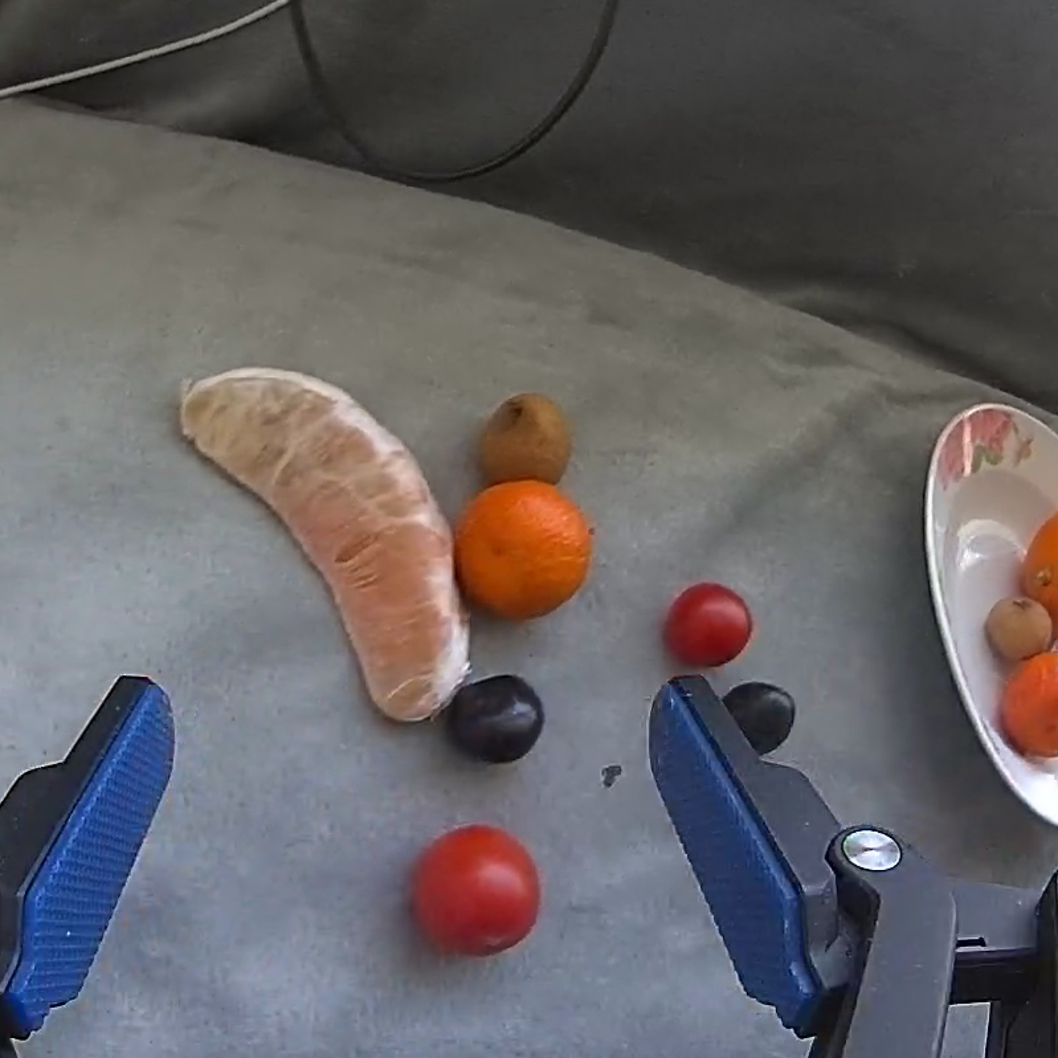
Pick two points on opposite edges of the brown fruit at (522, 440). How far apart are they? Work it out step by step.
Actual size ≈ 2.7 cm
Edge pixels: (476, 444), (571, 436)
Size in the image = √((571 − 476)² + (444 − 436)²) = 95 px
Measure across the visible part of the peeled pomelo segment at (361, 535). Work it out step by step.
Actual size ≈ 10.1 cm
Edge pixels: (242, 368), (461, 677)
Size in the image = √((461 − 242)² + (677 − 368)²) = 379 px
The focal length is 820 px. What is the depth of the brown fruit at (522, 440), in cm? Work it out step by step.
Distance = focal length × actual size / size in the image = 820 × 2.7 / 95 = 23.3 cm
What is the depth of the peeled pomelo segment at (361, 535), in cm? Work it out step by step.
Distance = focal length × actual size / size in the image = 820 × 10.1 / 379 = 21.9 cm
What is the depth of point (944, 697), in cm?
24.5
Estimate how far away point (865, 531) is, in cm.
26.9
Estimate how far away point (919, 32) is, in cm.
21.2
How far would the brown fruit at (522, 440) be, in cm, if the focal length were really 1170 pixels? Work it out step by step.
Distance = focal length × actual size / size in the image = 1170 × 2.7 / 95 = 33.3 cm
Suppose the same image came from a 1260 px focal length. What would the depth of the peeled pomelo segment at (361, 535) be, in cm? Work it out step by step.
Distance = focal length × actual size / size in the image = 1260 × 10.1 / 379 = 33.6 cm
